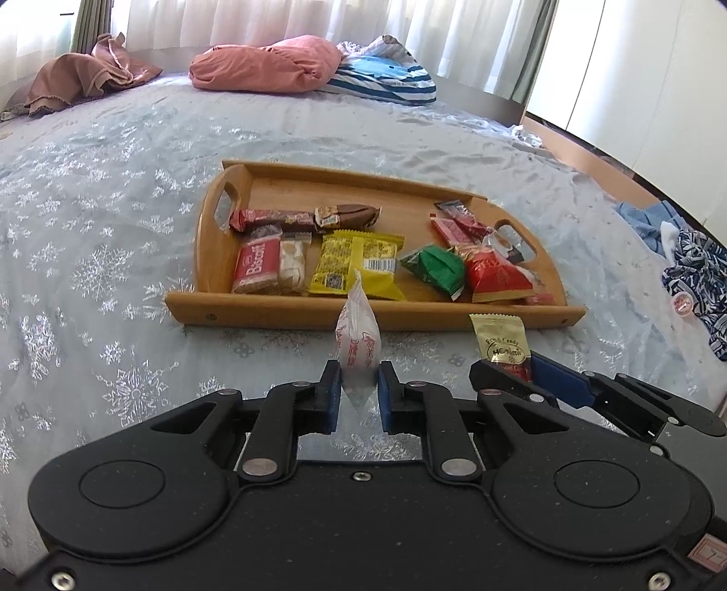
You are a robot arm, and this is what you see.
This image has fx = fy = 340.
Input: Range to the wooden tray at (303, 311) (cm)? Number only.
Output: 22.0
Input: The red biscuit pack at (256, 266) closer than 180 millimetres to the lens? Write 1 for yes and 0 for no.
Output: 0
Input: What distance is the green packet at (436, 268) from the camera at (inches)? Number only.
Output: 11.2
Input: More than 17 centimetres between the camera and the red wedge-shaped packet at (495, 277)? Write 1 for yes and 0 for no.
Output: 1
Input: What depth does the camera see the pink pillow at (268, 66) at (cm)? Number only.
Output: 87.7
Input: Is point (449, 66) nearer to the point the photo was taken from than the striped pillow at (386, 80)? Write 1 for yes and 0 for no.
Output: 0
